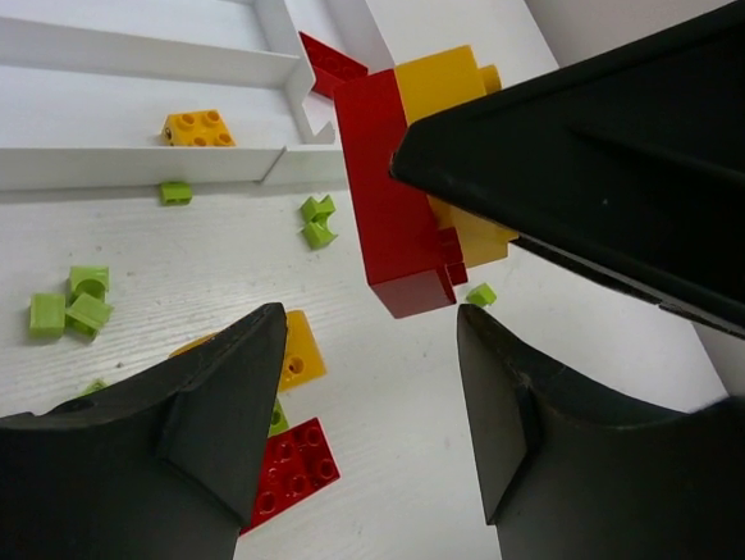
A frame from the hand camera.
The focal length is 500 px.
Prompt: Is it the yellow brick at x=202, y=130 or the long red plastic brick at x=407, y=274 that is closer to the gripper's fingertips?
Response: long red plastic brick

Prompt: In the frame, are the jaws right or left of the lime green brick at x=45, y=304?
Response: right

Prompt: Tell me whether the lime green brick at x=45, y=304 has to head closer to the camera or farther from the camera to reach the long red plastic brick at x=407, y=274.
Response: closer

Prompt: Toward the lime green brick at x=45, y=304, does the yellow brick at x=202, y=130 need to move up or down in the image?
Response: down

